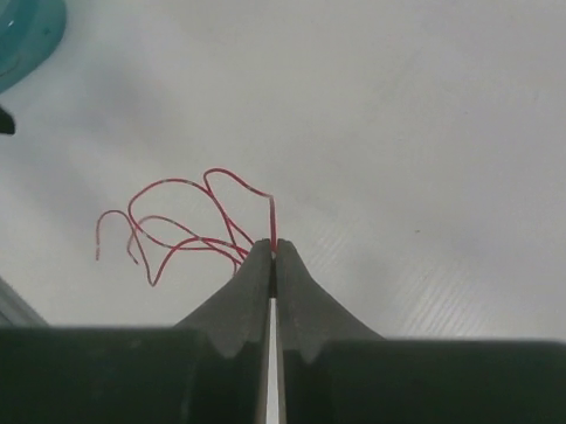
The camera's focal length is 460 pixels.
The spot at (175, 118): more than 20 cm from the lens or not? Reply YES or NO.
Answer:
YES
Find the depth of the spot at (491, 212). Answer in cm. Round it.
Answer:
Roughly 35 cm.
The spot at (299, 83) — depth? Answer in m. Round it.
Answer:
Its depth is about 0.40 m.
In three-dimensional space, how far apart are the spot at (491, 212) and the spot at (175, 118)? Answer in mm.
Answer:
Around 280 mm.
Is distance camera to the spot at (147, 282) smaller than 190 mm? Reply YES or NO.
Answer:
NO
